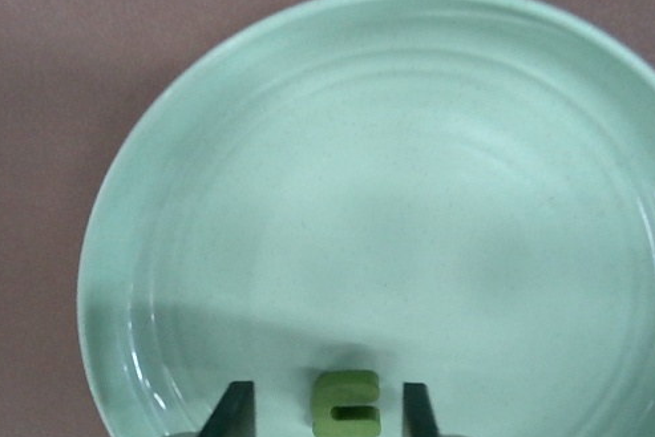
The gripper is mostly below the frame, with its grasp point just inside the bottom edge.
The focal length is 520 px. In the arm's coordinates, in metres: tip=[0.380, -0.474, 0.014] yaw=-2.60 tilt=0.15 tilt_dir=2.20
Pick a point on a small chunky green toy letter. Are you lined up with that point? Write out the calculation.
Small chunky green toy letter: at (344, 405)
Where the gripper would land: (328, 409)
Gap right in the image ~ 0.005 m
Gap up in the image ~ 0.001 m
Image right, in the arm's axes = (cos(yaw), sin(yaw)) = (cos(-2.60), sin(-2.60)) = (-0.857, -0.516)
Image up, in the arm's axes = (-sin(yaw), cos(yaw)) = (0.516, -0.857)
Move = gap right * image right + gap up * image up = 0.005 * (-0.857, -0.516) + 0.001 * (0.516, -0.857) = (-0.004, -0.003) m
Goal = tip + move = (0.380, -0.474) + (-0.004, -0.003) = (0.376, -0.477) m
Distance to move = sqrt((-0.004)**2 + (-0.003)**2) = 0.005 m
Lined up (within 0.02 m)? 0.005 < 0.02, so yes
